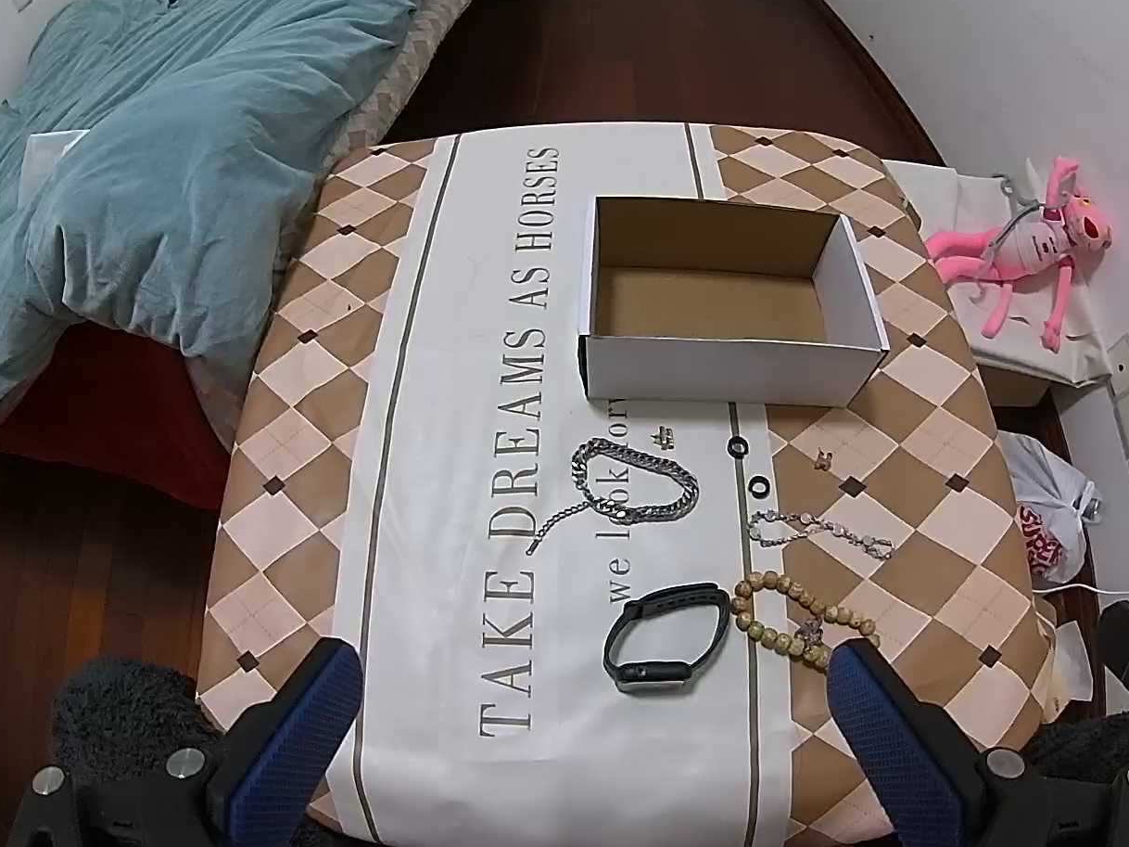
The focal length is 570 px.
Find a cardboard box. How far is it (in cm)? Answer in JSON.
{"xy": [703, 300], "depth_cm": 39.4}
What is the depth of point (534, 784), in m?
0.278
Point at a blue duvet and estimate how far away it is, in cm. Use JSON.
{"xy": [213, 61], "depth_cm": 34.4}
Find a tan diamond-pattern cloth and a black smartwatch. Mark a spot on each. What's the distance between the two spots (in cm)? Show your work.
Tan diamond-pattern cloth: at (913, 471), depth ≈ 34.1 cm
Black smartwatch: at (635, 677), depth ≈ 28.4 cm
Difference across the image ≈ 22.3 cm
Depth difference = 34.1 − 28.4 = 5.7 cm
Total distance = √(difference across the image² + depth difference²) = √(22.3² + 5.7²) = 23.0 cm
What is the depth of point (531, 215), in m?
0.433
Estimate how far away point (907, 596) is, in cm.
30.8
